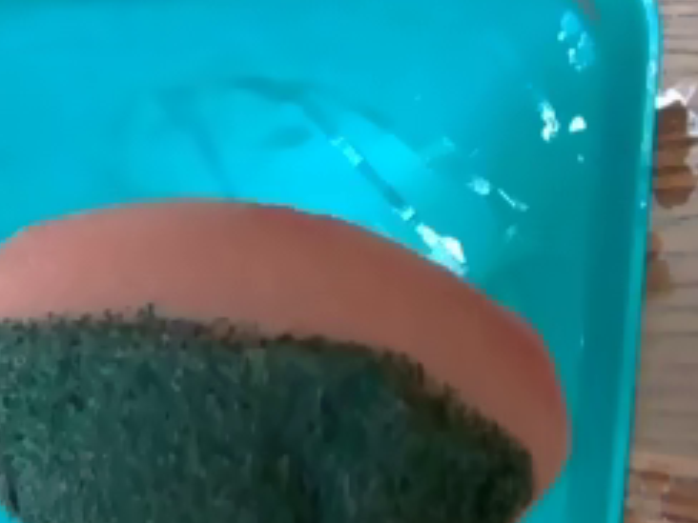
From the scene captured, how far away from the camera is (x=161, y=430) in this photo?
6.8cm

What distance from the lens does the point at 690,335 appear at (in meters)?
0.309

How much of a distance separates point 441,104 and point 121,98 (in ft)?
0.382

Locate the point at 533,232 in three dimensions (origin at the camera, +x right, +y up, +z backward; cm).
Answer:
(5.9, 0.9, -31.5)

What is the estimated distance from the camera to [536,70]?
310 mm

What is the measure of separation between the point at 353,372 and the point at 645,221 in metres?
0.245

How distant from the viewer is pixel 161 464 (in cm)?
6.9

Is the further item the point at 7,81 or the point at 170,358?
the point at 7,81

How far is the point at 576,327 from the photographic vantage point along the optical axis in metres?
0.314

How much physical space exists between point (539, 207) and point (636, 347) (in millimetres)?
54

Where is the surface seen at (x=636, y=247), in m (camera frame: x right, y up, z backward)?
(0.087, 0.004, -0.296)

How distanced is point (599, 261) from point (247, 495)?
10.09 inches

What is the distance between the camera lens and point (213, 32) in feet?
1.084

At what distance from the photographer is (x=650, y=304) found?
0.311 m

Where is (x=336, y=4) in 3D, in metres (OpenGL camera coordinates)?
(-0.005, 0.086, -0.321)

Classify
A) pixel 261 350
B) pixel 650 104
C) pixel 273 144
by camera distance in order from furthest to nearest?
1. pixel 273 144
2. pixel 650 104
3. pixel 261 350

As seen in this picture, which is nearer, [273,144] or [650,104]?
[650,104]

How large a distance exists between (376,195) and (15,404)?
257mm

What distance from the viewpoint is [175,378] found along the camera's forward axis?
0.222ft

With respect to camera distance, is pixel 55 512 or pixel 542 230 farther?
pixel 542 230

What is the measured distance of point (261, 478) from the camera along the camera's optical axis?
0.069 m

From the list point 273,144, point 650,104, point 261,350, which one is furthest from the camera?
point 273,144
